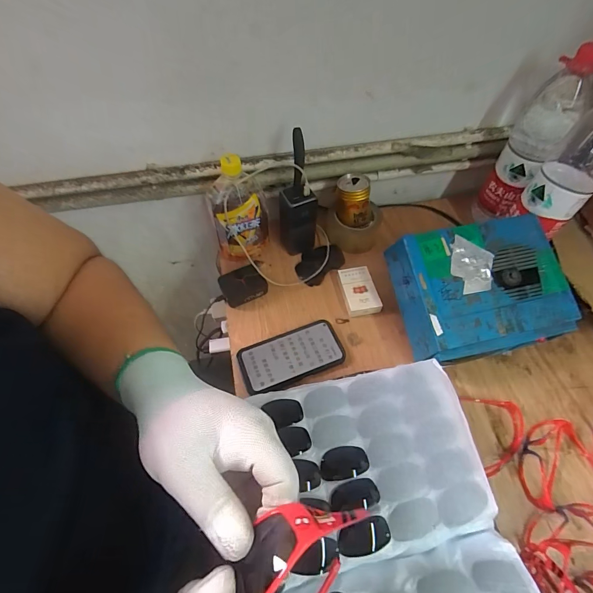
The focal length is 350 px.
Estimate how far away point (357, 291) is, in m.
0.616
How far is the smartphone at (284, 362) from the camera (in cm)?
56.2
